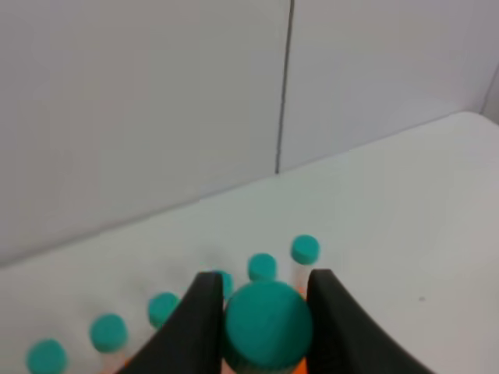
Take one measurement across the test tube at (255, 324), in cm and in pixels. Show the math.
Real size ≈ 2.0 cm
Edges: (224, 324), (312, 324)
Apparent size = 312 - 224 = 88 px
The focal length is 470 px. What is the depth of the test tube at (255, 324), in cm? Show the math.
Depth = focal length * real size / apparent size = 470 * 2.0 / 88 = 10.7 cm
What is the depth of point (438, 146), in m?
0.671
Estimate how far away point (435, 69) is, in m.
0.662
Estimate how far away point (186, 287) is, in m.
0.468
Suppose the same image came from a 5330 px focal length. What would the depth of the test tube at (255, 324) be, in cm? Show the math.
Depth = focal length * real size / apparent size = 5330 * 2.0 / 88 = 121.1 cm
